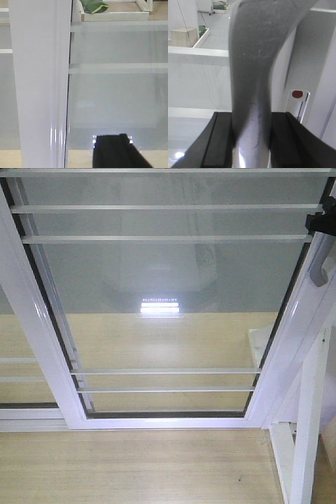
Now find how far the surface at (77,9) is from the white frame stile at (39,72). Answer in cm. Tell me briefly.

Close to 9.8cm.

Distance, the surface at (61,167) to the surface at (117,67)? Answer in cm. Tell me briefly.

Roughly 20.8cm.

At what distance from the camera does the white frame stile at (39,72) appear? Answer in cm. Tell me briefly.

The white frame stile at (39,72) sits about 38.8cm away.

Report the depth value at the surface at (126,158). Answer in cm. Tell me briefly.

The surface at (126,158) sits about 10.0cm away.

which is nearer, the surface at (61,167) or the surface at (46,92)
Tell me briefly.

The surface at (46,92) is in front.

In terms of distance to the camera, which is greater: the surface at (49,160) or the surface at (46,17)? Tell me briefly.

The surface at (49,160) is deeper.

